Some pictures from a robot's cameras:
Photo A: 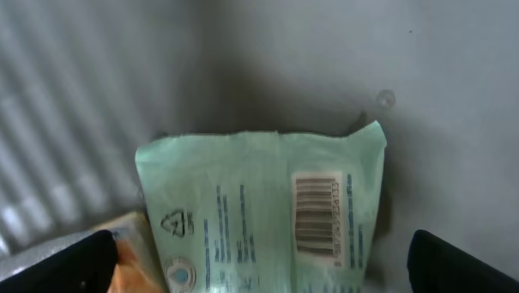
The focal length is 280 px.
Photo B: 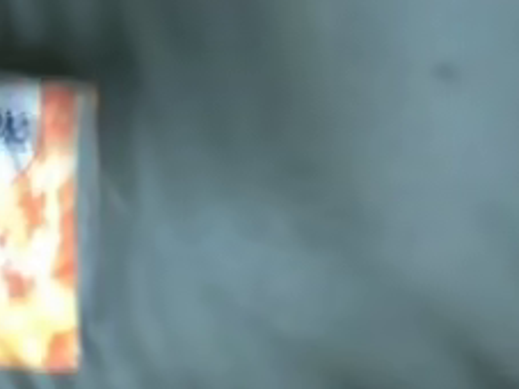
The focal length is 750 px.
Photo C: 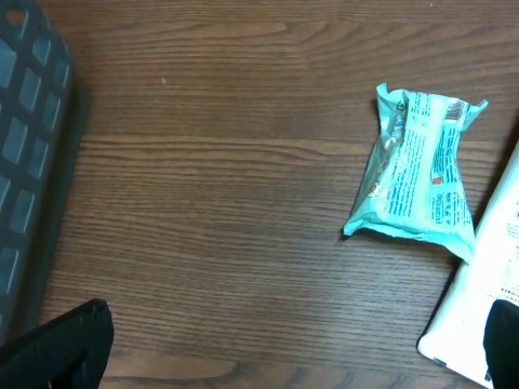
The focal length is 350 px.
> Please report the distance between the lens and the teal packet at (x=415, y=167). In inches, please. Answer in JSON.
{"value_in": 8.7}
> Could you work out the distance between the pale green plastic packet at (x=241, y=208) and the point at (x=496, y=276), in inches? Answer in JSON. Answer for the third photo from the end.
{"value_in": 2.6}
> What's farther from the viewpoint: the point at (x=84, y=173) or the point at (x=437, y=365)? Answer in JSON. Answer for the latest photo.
{"value": "point at (x=84, y=173)"}
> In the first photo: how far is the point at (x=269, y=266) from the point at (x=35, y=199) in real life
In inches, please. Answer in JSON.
{"value_in": 3.8}
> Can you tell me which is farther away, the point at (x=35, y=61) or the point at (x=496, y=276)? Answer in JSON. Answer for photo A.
{"value": "point at (x=35, y=61)"}
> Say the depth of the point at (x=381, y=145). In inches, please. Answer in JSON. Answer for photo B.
{"value_in": 8.5}
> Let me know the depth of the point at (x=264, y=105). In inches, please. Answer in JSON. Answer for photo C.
{"value_in": 11.5}
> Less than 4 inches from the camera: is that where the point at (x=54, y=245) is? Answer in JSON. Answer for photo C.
{"value": false}
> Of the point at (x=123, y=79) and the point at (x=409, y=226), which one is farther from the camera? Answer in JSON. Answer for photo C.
{"value": "point at (x=123, y=79)"}
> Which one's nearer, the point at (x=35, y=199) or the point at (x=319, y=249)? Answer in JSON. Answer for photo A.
{"value": "point at (x=319, y=249)"}
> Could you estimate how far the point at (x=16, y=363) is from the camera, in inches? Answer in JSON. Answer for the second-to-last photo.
{"value_in": 7.6}
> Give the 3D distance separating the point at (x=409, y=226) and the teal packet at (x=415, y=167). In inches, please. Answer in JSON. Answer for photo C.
{"value_in": 1.6}
